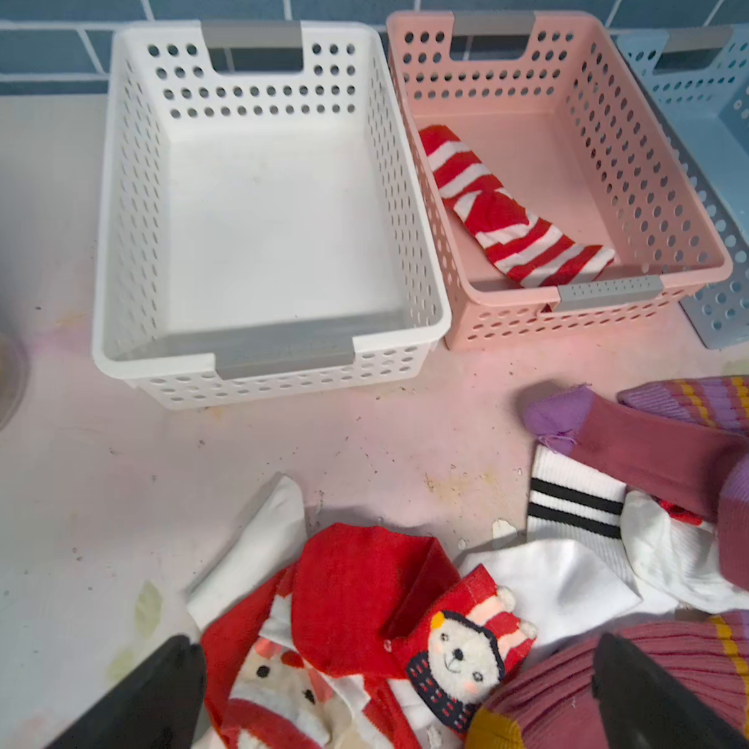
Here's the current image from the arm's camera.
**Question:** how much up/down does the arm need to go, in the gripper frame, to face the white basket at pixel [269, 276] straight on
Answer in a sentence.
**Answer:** Nudge it 15 millimeters up.

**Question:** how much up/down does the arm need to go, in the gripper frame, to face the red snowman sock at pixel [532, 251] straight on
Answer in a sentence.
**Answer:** Nudge it 29 millimeters up.

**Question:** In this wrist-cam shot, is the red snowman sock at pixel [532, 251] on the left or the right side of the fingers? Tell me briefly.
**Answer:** My answer: right.

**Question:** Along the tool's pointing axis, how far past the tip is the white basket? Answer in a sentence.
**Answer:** The white basket is 303 millimeters ahead.

